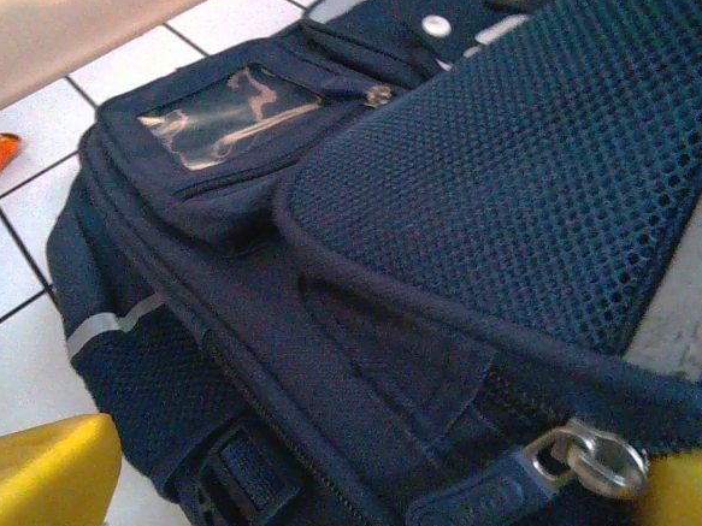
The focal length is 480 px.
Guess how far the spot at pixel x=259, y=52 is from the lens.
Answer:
269 millimetres.
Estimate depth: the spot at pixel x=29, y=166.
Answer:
345 millimetres.
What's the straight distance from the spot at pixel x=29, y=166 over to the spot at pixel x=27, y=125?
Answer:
51 millimetres.
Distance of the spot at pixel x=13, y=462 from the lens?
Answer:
70 millimetres.
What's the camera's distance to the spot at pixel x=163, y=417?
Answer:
186 millimetres.
